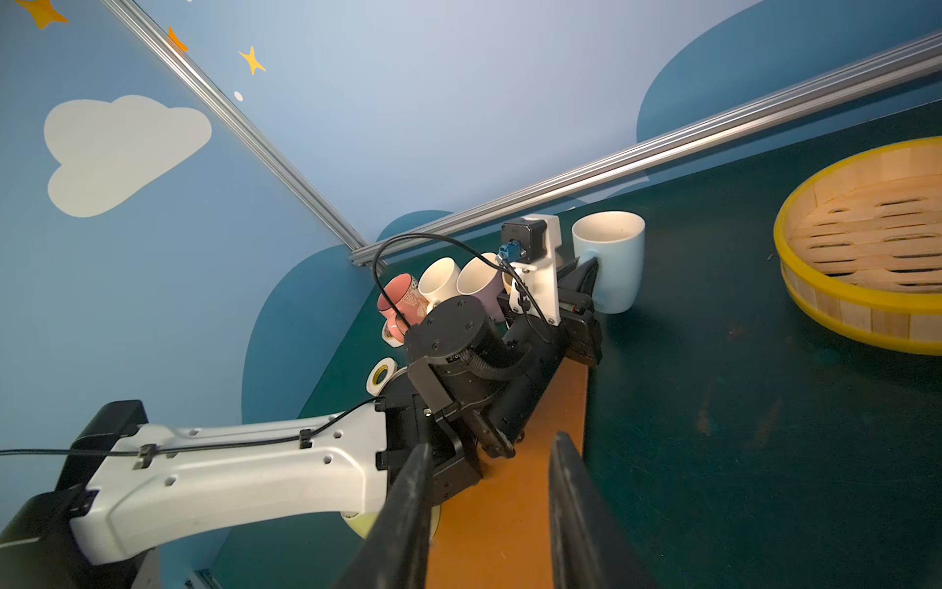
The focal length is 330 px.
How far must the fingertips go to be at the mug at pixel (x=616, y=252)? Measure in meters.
Around 0.33 metres
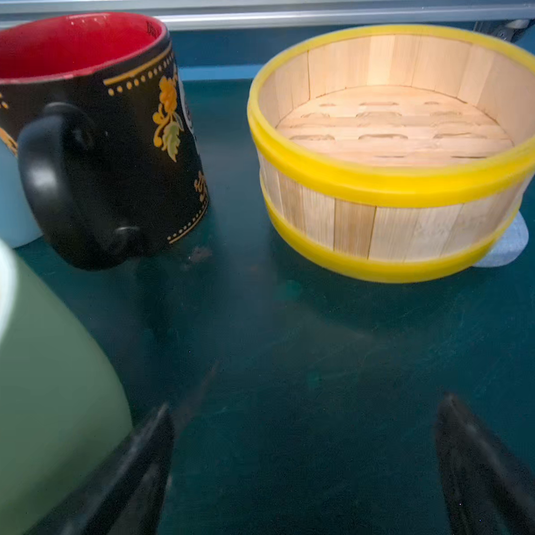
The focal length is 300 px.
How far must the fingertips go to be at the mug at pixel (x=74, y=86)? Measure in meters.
Around 0.16 metres
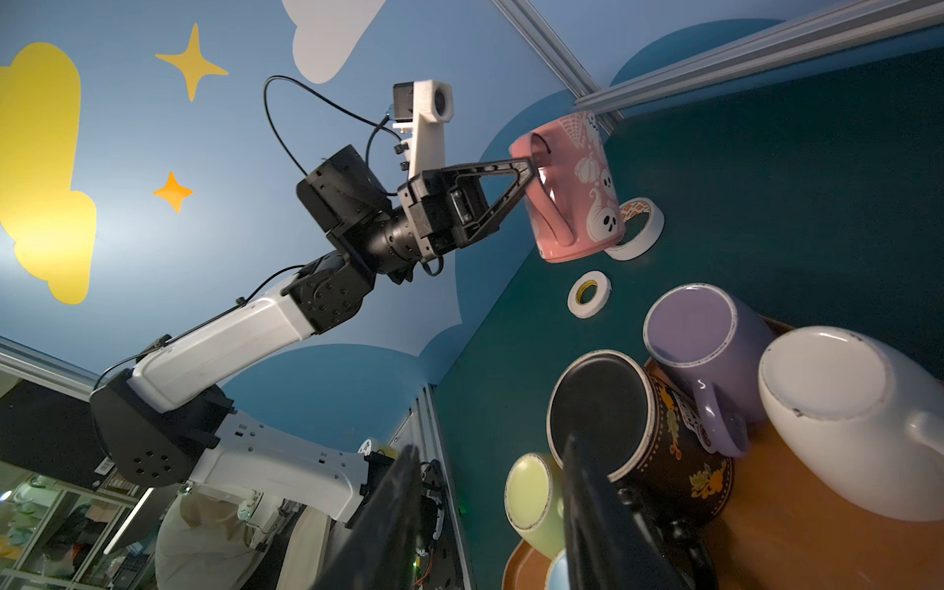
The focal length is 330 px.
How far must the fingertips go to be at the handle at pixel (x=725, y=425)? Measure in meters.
Around 0.25 metres
